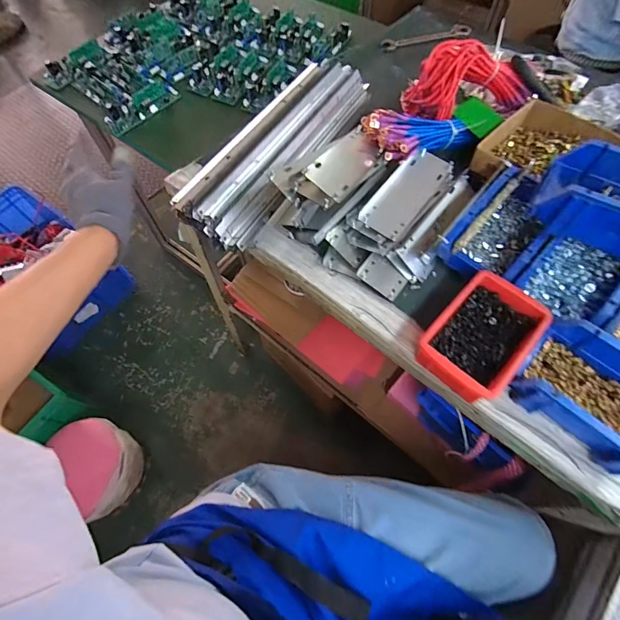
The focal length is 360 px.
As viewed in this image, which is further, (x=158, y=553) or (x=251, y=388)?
(x=251, y=388)

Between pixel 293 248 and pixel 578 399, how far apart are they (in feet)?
1.302

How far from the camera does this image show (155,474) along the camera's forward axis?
1081mm

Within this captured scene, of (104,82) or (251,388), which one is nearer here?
(104,82)

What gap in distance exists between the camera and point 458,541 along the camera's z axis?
439 millimetres

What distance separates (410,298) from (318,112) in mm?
353

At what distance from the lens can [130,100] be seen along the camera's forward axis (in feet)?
2.572

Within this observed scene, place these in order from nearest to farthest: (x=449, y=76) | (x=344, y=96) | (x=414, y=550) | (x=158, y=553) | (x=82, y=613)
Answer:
(x=82, y=613) < (x=158, y=553) < (x=414, y=550) < (x=449, y=76) < (x=344, y=96)

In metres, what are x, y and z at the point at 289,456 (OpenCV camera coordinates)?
(-0.062, 0.452, 1.108)

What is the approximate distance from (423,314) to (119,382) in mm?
1115

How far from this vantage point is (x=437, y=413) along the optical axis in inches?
26.13

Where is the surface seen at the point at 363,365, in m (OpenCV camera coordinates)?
(0.120, 0.126, 0.812)

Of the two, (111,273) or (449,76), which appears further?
(111,273)

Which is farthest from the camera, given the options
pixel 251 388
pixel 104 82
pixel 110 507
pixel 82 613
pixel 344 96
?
pixel 251 388

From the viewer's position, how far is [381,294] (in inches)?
19.58

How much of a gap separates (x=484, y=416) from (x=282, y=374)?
0.848 metres

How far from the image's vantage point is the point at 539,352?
42.5cm

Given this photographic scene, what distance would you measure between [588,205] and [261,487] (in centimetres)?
52.7

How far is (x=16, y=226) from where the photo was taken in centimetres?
141.7

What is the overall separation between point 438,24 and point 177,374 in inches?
47.91

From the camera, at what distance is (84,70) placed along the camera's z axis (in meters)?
0.840

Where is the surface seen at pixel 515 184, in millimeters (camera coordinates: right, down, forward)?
(282, -173, 494)

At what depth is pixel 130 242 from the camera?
4.786 ft
